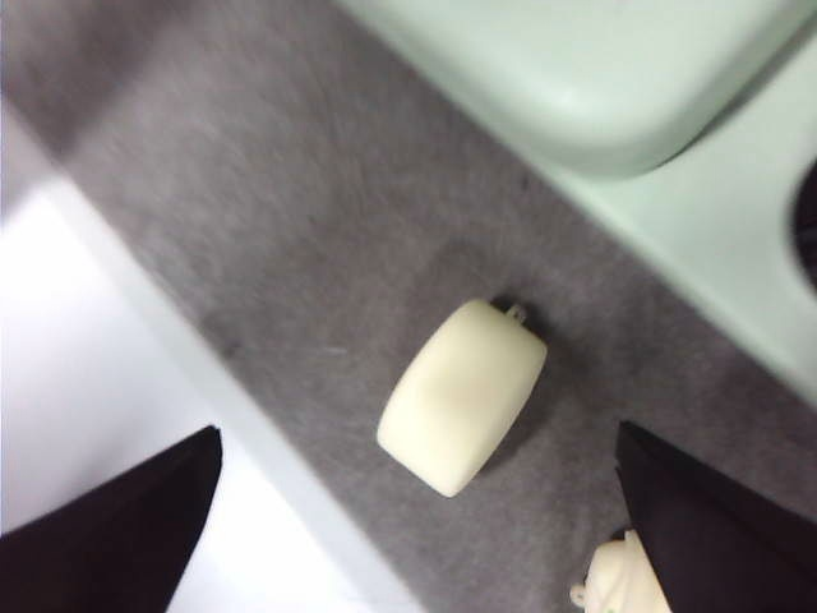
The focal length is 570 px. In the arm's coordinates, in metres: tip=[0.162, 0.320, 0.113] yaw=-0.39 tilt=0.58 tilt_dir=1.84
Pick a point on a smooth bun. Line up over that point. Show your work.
Smooth bun: at (464, 397)
Spot straight below the gripper: (485, 416)
Gap right in the image ≈ -0.006 m
Gap up in the image ≈ 0.005 m
Image right, in the arm's axes = (cos(yaw), sin(yaw)) = (cos(-0.39), sin(-0.39)) = (0.925, -0.380)
Image up, in the arm's axes = (-sin(yaw), cos(yaw)) = (0.380, 0.925)
Move = gap right * image right + gap up * image up = -0.006 * (0.925, -0.380) + 0.005 * (0.380, 0.925) = (-0.004, 0.007) m
New position = tip + move = (0.162, 0.320) + (-0.004, 0.007) = (0.158, 0.327) m
Length of the move = sqrt((-0.004)^2 + 0.007^2) = 0.008 m
Lined up already (within 0.02 m)? 0.008 < 0.02, so yes
